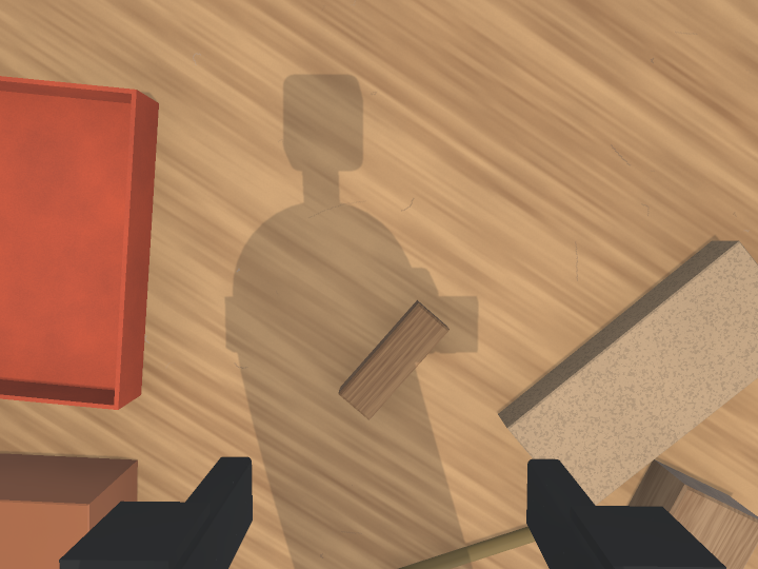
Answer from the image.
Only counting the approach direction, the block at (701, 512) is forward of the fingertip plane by 0.122 m.
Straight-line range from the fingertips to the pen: 0.187 m.
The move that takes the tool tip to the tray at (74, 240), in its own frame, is 0.169 m to the left, 0.068 m up and 0.146 m forward.
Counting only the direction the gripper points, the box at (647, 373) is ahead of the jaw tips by 0.131 m.
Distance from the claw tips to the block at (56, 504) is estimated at 0.192 m.
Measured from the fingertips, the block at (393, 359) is 0.137 m away.
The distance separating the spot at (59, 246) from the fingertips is 0.238 m.
